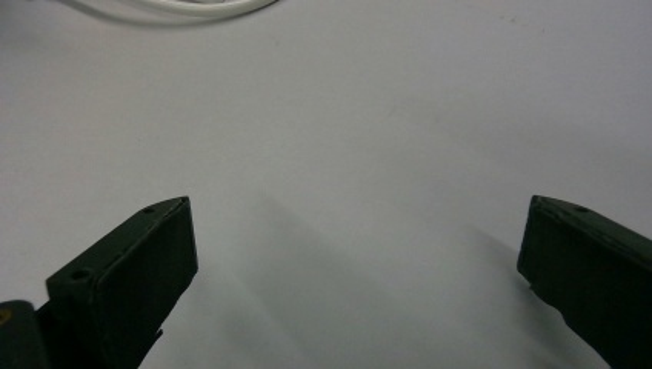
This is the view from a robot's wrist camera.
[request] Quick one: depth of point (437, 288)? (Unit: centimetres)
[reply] ~9.8 centimetres.
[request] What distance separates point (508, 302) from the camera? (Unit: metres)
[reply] ~0.094 metres.
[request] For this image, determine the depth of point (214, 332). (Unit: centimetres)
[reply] ~10.0 centimetres.
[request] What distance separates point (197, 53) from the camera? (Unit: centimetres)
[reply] ~17.9 centimetres.
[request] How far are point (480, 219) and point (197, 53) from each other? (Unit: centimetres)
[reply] ~16.1 centimetres.
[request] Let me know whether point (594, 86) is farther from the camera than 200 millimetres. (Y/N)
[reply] N.
